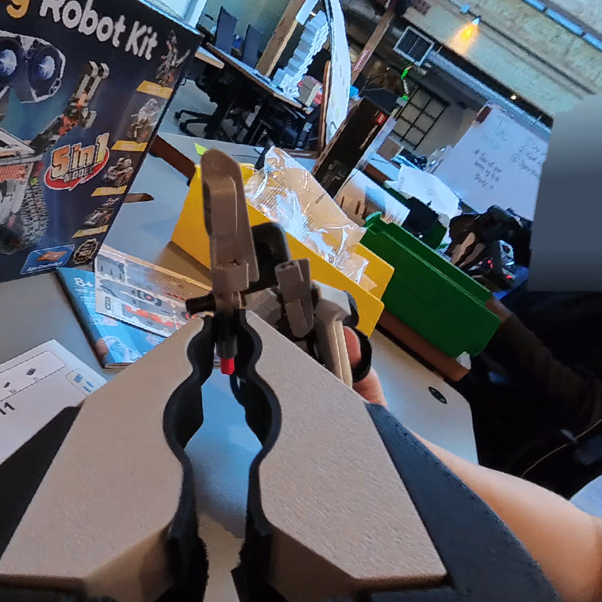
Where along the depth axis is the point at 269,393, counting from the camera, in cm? It's roughly 9.7 cm from the lens.
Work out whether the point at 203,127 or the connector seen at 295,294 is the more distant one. That would be the point at 203,127.
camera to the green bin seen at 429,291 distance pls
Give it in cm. It's roughly 83.3 cm from the lens.
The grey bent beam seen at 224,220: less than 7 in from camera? yes
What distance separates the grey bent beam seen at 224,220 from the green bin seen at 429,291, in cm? 74.2 cm
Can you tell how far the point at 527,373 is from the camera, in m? The camera is 1.033 m from the point at 527,373.
